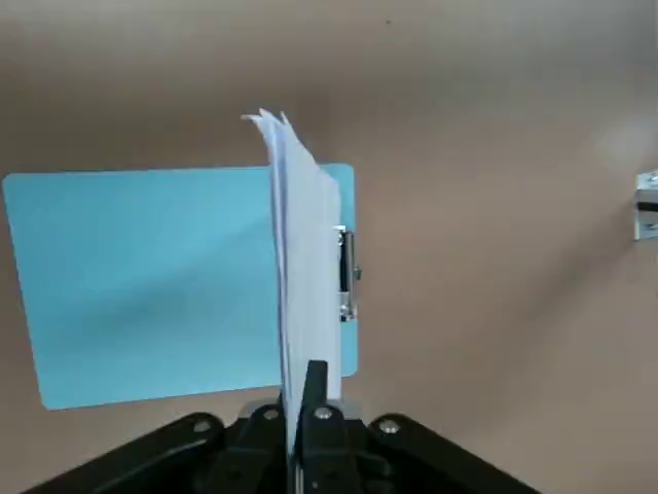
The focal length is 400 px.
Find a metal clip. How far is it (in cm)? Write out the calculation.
Position in the image: (351, 272)
Endpoints: (347, 229), (351, 319)
Span in pixels = sqrt((351 - 347)^2 + (319 - 229)^2) = 90 px
True span: about 9.2 cm
Depth = focal length * true span / span in pixels = 400 * 9.2 / 90 = 40.9 cm
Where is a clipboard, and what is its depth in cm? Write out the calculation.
Position in the image: (147, 272)
Endpoints: (135, 171), (151, 398)
Span in pixels = sqrt((151 - 135)^2 + (398 - 171)^2) = 228 px
True span: about 22.0 cm
Depth = focal length * true span / span in pixels = 400 * 22.0 / 228 = 38.6 cm
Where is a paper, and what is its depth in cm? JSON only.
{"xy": [304, 192], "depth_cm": 14.6}
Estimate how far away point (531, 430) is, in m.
0.481
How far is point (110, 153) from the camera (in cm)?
35.1
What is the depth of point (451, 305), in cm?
43.4
